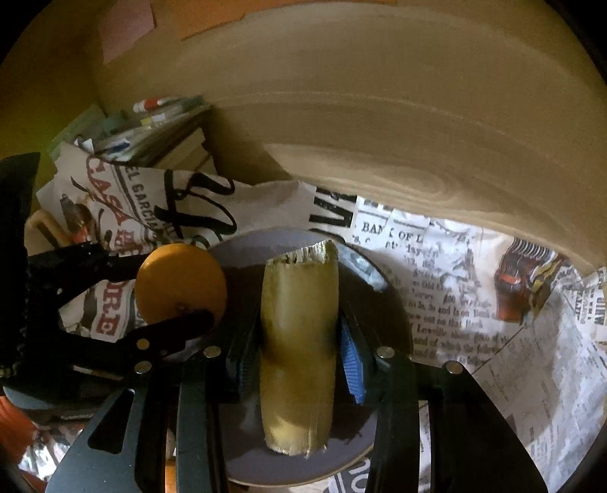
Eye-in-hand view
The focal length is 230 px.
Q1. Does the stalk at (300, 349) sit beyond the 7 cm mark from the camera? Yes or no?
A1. Yes.

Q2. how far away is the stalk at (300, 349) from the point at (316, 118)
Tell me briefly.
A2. I get 17.7 cm.

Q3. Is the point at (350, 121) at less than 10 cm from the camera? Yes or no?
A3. No.

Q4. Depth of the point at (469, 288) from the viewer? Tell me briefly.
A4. Estimated at 17.0 cm.

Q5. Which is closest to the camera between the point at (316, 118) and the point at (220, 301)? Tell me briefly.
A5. Looks like the point at (220, 301).

